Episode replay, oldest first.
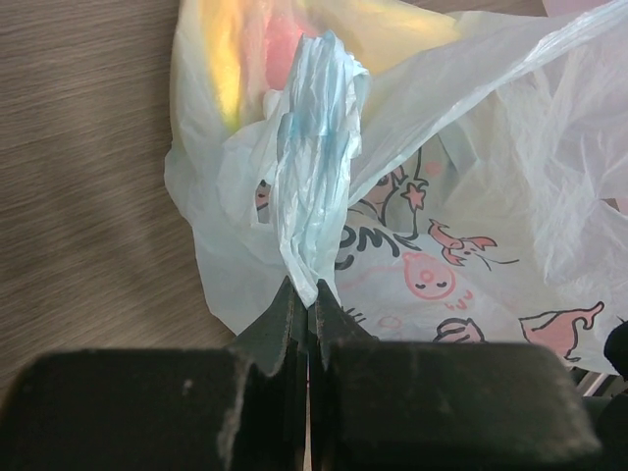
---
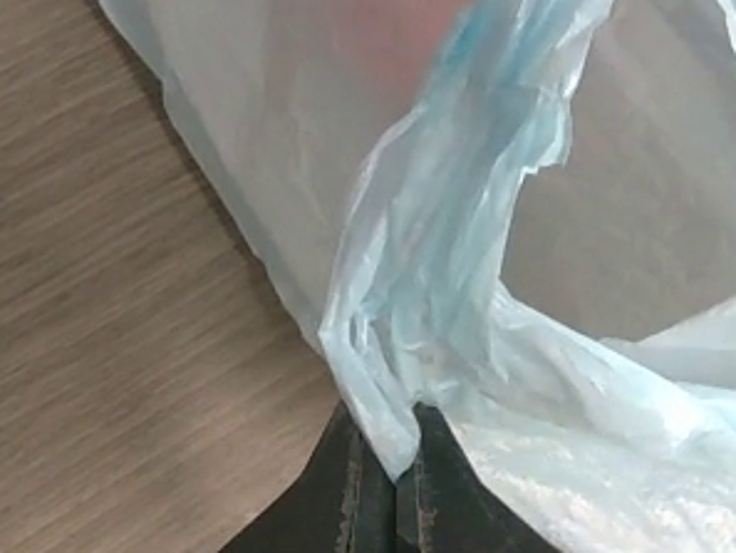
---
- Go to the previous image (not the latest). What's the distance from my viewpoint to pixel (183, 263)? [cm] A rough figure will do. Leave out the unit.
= 30
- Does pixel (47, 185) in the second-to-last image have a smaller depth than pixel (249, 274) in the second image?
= Yep
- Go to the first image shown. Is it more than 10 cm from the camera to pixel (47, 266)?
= Yep
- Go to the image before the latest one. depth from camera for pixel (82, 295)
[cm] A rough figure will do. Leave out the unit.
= 27
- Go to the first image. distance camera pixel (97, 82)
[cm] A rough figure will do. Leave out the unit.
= 29
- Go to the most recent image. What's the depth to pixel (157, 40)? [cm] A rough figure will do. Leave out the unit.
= 32
